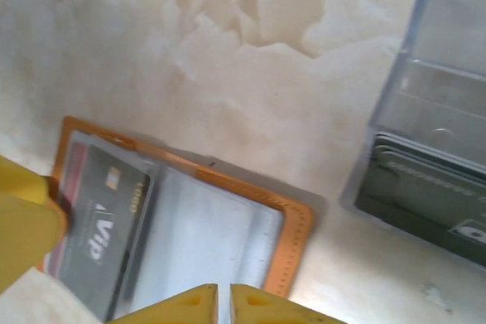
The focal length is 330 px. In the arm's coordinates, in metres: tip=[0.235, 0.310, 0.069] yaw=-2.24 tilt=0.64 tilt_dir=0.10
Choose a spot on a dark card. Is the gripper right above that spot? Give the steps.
Dark card: at (421, 215)
Spot straight below the gripper: (277, 259)
Error right in the image: about 0.050 m
Error up in the image: about 0.023 m
Image right, in the arm's axes = (cos(yaw), sin(yaw)) = (cos(-2.24), sin(-2.24)) = (-0.620, -0.784)
Image up, in the arm's axes = (-sin(yaw), cos(yaw)) = (0.784, -0.620)
Move = error right * image right + error up * image up = 0.050 * (-0.620, -0.784) + 0.023 * (0.784, -0.620) = (-0.013, -0.053) m
Target = tip + move = (0.235, 0.310) + (-0.013, -0.053) = (0.222, 0.257) m
Distance to move = sqrt((-0.013)^2 + (-0.053)^2) = 0.055 m
Lined up (within 0.02 m)? 0.055 >= 0.02, so no
